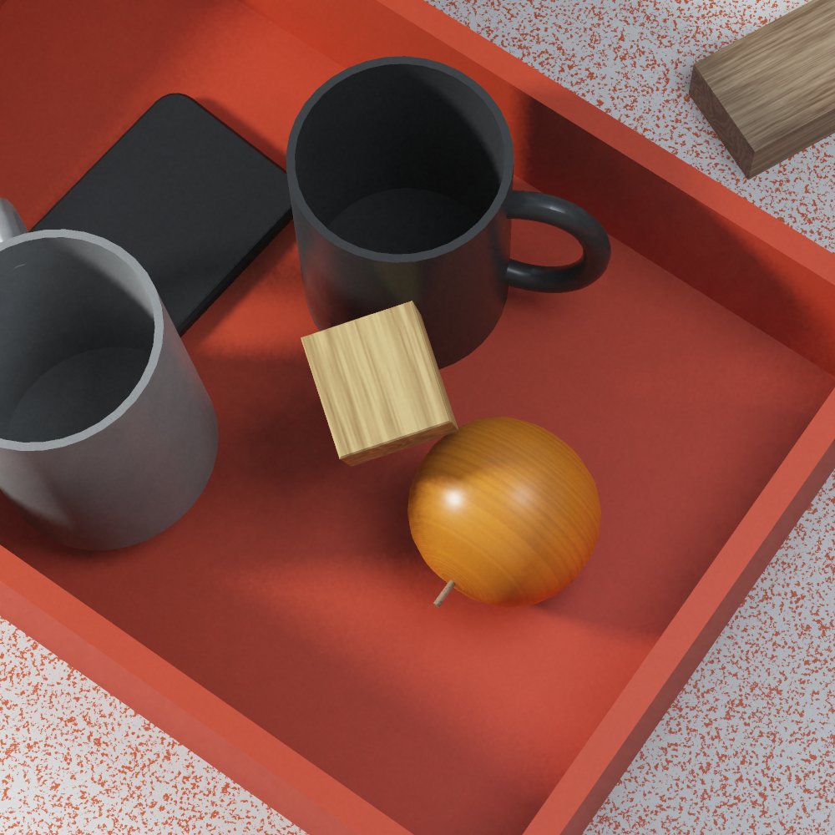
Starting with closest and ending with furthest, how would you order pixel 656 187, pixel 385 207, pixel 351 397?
pixel 351 397, pixel 656 187, pixel 385 207

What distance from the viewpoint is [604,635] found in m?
0.953

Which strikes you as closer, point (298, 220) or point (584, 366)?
point (298, 220)

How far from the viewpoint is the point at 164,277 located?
995 millimetres

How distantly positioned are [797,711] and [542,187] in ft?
0.724

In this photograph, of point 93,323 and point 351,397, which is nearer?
point 351,397

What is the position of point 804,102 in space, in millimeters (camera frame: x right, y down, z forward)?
(146, -119, 1001)

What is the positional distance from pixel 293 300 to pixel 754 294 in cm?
17.2

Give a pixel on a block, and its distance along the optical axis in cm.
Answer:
(379,384), 88.7 cm

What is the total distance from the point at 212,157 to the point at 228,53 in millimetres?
50

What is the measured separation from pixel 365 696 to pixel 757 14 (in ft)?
1.029

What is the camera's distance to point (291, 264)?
3.298 ft

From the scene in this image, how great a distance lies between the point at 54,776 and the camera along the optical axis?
37.08 inches

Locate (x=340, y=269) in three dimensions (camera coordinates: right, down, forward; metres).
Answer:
(-0.026, -0.051, 0.911)

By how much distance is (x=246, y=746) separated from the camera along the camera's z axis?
868mm

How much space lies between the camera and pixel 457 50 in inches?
37.57

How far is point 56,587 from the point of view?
88.8 cm

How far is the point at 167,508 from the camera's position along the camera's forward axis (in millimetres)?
939
